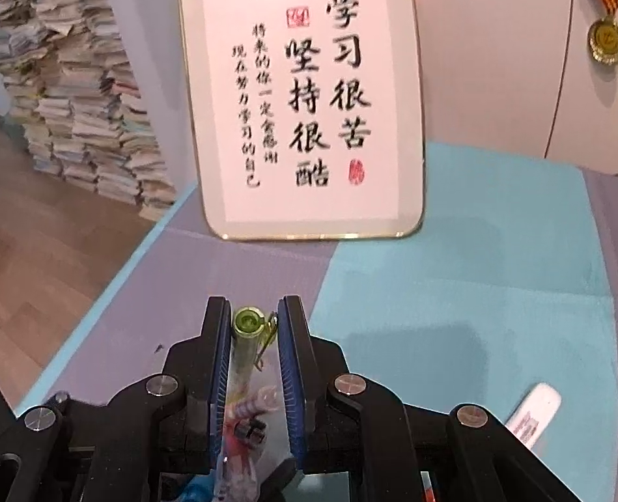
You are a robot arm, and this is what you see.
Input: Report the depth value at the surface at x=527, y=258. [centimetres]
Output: roughly 31.6cm
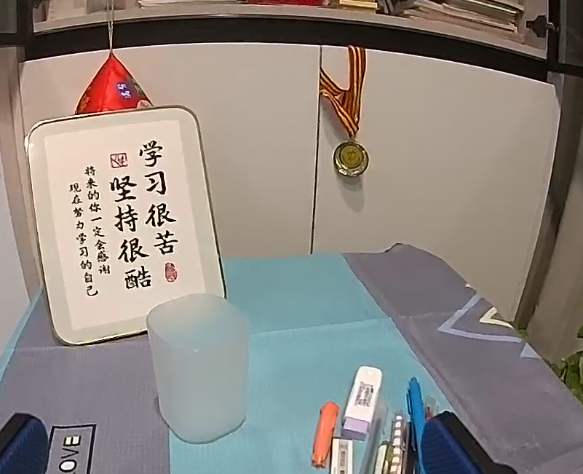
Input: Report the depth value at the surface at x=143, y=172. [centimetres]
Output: roughly 46.5cm
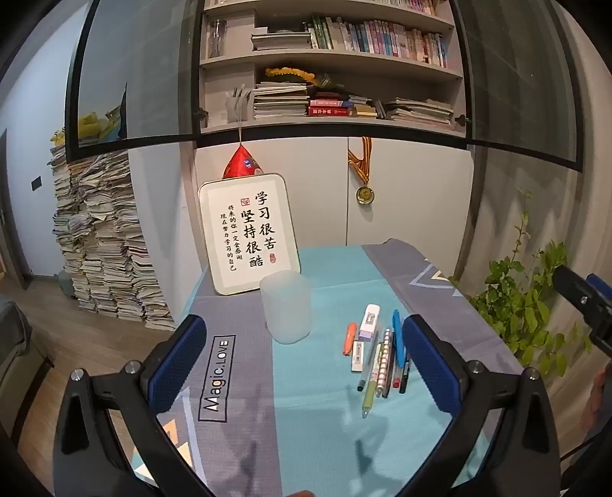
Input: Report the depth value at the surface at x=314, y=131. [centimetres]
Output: roughly 71.1cm
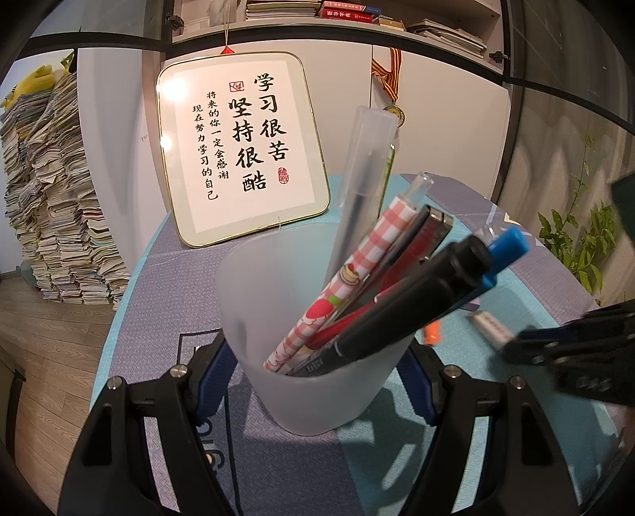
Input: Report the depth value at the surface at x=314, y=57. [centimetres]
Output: roughly 42.8cm
